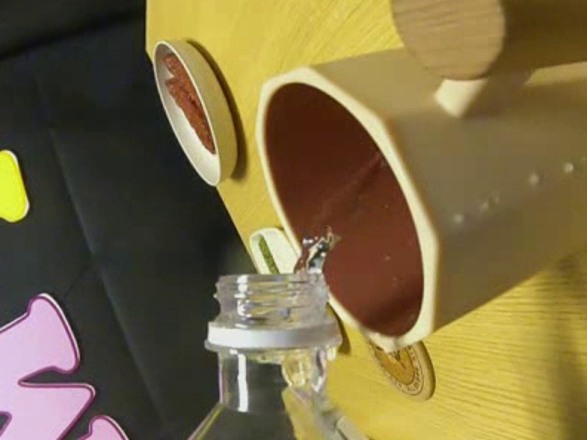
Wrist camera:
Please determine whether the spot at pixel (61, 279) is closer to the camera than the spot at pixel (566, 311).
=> No
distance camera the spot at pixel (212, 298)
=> 73.5 cm
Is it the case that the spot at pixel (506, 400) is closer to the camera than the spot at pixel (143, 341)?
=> Yes
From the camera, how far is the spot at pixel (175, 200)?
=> 78.4 cm
